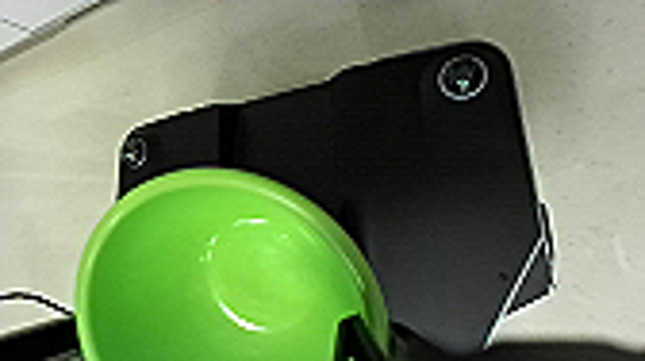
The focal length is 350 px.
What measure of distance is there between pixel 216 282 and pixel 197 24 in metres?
0.941

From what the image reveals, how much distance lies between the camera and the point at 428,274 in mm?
397

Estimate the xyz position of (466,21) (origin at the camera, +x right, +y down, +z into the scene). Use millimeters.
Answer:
(285, -314, 682)

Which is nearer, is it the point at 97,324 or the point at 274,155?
the point at 97,324

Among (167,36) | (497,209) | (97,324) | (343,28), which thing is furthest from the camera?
(167,36)

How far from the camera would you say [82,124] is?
1.104 m

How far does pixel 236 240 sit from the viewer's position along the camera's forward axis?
17.7 centimetres

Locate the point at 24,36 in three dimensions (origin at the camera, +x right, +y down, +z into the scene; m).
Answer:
(-0.906, -0.441, 1.058)

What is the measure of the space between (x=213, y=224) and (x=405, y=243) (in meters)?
0.285

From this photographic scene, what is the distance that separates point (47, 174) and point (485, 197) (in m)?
1.344

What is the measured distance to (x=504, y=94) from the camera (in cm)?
39.4

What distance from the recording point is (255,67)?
86.7cm

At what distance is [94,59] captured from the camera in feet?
3.594

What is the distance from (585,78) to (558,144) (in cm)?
12.1

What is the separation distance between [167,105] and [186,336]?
36.43 inches

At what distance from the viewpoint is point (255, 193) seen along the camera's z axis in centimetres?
15.8

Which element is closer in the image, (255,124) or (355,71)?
(355,71)

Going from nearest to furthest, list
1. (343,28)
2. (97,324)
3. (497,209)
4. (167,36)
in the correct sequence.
(97,324) → (497,209) → (343,28) → (167,36)

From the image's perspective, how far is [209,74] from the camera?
918 millimetres

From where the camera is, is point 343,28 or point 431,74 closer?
point 431,74

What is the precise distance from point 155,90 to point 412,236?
2.891 feet

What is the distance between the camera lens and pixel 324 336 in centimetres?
17.1

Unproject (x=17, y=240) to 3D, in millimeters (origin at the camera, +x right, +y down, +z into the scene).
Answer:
(-1063, 209, 1210)
